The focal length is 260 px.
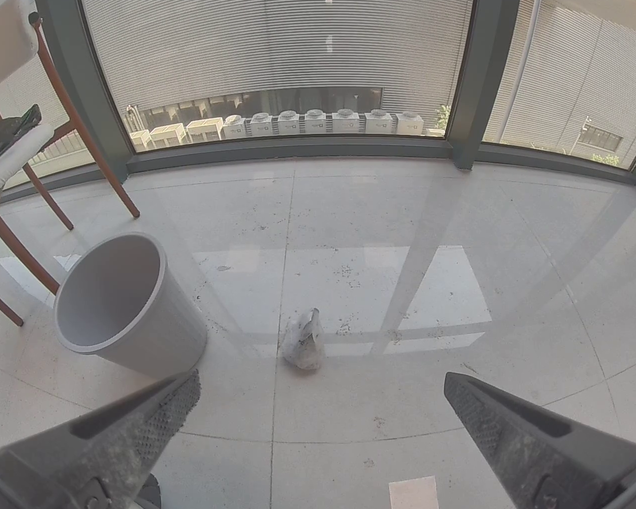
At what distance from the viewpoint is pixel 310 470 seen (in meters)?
0.37

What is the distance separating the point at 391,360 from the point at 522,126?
1180mm

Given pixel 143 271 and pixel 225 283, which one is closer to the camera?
pixel 143 271

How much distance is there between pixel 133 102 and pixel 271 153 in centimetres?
64.8

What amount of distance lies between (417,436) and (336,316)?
29.7 centimetres

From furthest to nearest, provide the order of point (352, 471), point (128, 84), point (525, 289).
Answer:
point (128, 84)
point (525, 289)
point (352, 471)

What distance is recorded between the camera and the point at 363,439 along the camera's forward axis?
40.3 centimetres

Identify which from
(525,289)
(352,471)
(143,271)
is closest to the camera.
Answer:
(352,471)

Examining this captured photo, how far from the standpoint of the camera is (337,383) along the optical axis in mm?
474

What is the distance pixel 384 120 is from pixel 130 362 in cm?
111.2

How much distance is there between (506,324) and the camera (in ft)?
1.71

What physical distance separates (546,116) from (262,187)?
130.0cm

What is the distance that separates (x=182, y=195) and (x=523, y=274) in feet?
3.79

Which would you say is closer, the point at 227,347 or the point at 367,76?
the point at 227,347

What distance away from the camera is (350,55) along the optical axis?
77.2cm

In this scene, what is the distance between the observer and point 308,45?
746 millimetres

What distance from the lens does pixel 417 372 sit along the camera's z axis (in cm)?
47.5

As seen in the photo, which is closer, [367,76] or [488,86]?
[488,86]

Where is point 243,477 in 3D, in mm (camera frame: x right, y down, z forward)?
(-135, 396, 363)

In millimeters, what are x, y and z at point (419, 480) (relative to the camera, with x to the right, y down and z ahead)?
(176, 398, 344)

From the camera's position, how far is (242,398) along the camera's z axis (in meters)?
0.46

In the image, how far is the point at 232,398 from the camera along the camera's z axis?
1.500 feet

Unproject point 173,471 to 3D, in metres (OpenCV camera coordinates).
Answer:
(-0.276, 0.409, 0.358)
